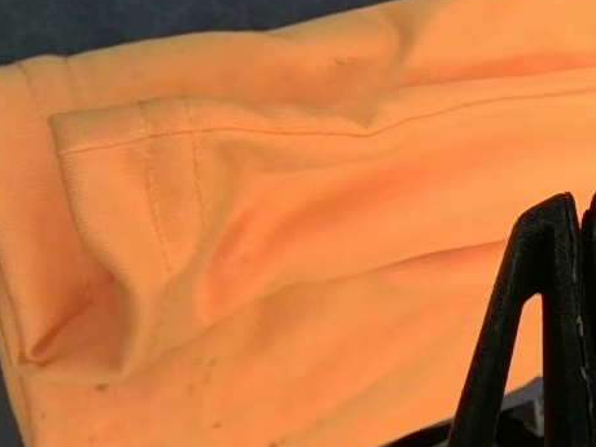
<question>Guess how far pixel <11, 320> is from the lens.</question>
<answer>6.6 in</answer>
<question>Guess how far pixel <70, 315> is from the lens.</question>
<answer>6.6 in</answer>
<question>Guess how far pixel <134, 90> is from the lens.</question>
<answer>6.6 in</answer>
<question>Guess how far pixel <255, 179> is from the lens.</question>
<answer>6.5 in</answer>
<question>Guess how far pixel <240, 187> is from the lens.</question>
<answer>6.4 in</answer>
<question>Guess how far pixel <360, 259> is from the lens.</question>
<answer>7.5 in</answer>
